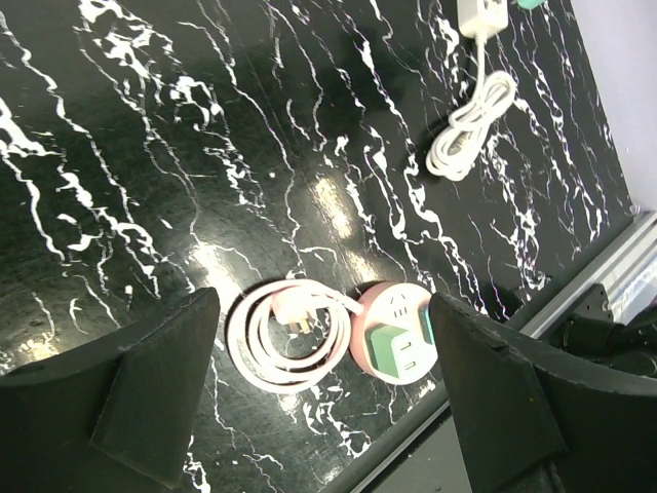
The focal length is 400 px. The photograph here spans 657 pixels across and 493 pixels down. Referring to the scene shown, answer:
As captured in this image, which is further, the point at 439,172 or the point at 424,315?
the point at 439,172

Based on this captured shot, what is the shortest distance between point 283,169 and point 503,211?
296mm

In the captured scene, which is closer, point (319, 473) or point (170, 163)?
point (170, 163)

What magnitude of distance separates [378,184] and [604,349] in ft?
1.158

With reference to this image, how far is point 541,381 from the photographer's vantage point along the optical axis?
0.245 feet

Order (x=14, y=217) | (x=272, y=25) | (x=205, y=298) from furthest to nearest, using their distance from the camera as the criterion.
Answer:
(x=272, y=25) > (x=14, y=217) > (x=205, y=298)

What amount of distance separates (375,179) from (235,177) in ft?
0.480

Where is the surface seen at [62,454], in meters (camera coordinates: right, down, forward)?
(-0.043, 0.032, 0.063)

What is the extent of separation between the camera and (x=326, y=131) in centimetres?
39.3

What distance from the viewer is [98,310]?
0.302m

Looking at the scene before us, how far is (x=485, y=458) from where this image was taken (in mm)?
99

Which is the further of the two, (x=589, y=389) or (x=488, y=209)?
(x=488, y=209)

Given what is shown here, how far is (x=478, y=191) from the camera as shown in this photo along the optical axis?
487 mm

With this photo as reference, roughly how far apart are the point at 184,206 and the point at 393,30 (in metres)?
0.295

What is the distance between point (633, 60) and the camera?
590 mm

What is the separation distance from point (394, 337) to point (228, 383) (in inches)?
5.87

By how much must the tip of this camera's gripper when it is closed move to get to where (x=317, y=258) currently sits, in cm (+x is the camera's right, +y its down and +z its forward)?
(-1.0, -1.2, 23.7)

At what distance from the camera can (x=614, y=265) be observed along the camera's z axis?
0.619 meters

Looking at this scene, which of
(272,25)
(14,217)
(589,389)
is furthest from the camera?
(272,25)

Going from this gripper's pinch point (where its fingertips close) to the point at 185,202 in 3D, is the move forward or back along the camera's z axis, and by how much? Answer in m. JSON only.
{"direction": "forward", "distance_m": 0.183}

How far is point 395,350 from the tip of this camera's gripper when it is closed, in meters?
0.208

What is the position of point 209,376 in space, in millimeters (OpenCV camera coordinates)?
(-102, 107, 339)

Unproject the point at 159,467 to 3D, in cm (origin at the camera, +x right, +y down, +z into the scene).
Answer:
(-4.2, 5.3, 9.7)

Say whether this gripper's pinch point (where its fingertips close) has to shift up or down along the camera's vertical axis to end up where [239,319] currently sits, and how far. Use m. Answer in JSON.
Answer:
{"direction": "down", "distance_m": 0.041}

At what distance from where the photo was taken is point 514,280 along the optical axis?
51.4cm

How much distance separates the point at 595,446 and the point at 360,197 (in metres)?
0.359

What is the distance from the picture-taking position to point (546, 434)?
2.86 inches
